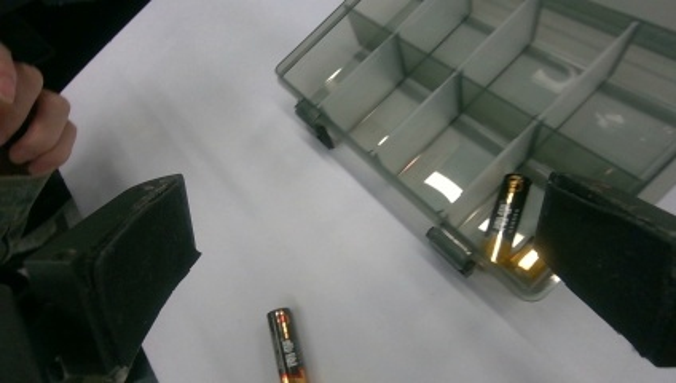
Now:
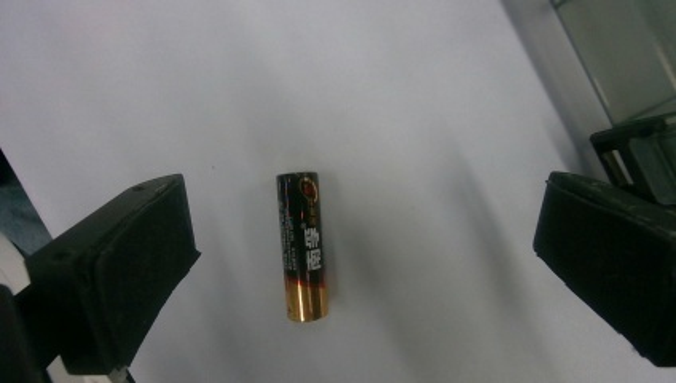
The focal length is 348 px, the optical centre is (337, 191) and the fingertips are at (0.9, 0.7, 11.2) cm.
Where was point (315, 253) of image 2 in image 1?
[291, 355]
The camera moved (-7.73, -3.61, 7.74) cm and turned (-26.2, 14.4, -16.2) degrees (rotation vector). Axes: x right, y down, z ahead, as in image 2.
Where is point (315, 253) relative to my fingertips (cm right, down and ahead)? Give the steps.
In image 1: (291, 355)
Lens distortion: small
Without the rotation = (291, 355) rotated by (26.2, -14.4, 16.2) degrees = (183, 161)
Shift in x = 183 - 315 = -132 px
Pixels from centre = 183 - 337 = -154 px
Depth = (focal length * move right - pixels from centre * move ahead) / shift = (348 * (-7.73) - (-154) * 7.74) / (-132) = (-2690.04 - (-1191.96)) / (-132) = -1498.08 / (-132) = 11.3 cm
Right of the camera = (x - centre x) * depth / focal length = (315 - 337) * 11.3 / 348 = -0.7 cm
Down from the camera = (y - centre y) * depth / focal length = (253 - 191) * 11.3 / 348 = 2.0 cm
From the fingertips = (right, down, depth) - fingertips = (-0.7, 2.0, 11.3) - (0.9, 0.7, 11.2) = (-1.6, 1.3, 0.1) cm
Between the fingers? maybe
